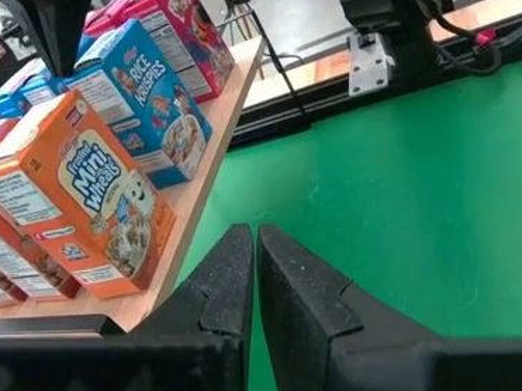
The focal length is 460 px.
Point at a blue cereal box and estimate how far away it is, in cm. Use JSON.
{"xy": [125, 79], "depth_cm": 33.6}
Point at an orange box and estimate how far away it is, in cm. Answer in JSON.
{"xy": [59, 175], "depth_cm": 26.0}
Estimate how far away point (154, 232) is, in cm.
32.0
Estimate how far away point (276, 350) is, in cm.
8.3
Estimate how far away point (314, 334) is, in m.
0.063
